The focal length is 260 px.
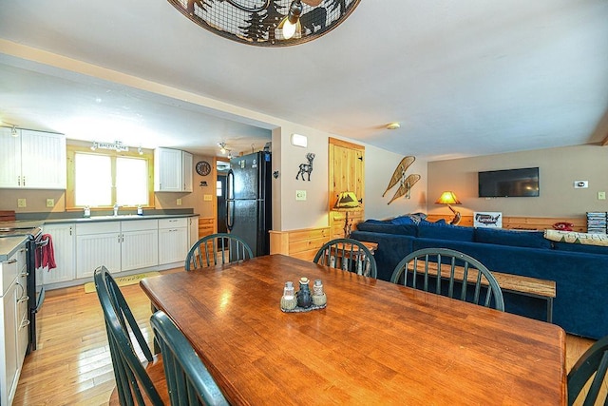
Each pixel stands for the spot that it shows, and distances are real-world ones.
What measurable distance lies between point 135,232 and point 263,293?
3569 millimetres

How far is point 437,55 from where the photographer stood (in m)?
1.70

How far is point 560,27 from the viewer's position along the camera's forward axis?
1.43 meters

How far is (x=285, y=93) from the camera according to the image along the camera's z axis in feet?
7.49

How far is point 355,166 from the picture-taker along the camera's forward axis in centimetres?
414

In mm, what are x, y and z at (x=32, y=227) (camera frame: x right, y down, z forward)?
(-2829, 258, 2664)

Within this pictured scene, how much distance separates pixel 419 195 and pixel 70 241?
21.8 feet

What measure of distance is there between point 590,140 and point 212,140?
245 inches

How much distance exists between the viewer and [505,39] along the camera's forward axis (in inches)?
60.5

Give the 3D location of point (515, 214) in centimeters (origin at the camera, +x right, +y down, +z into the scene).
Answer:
(440, 24, 531)

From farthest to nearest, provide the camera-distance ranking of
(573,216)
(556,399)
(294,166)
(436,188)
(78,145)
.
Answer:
(436,188) > (573,216) > (78,145) > (294,166) > (556,399)

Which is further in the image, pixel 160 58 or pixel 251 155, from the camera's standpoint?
pixel 251 155

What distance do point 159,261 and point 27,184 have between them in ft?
6.26

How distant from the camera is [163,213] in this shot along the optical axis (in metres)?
4.77

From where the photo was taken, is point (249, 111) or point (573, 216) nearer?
point (249, 111)

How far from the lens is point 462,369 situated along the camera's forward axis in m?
0.68

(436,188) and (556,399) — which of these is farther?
(436,188)

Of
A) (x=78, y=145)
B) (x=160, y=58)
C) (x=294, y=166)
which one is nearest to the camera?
(x=160, y=58)

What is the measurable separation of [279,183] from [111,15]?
197 centimetres

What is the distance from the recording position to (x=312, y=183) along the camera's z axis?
3379mm

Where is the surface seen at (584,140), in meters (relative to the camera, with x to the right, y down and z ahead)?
(4.68, -1.05, 4.26)

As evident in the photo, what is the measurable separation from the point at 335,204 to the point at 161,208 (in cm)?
337

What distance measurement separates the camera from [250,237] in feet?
10.7
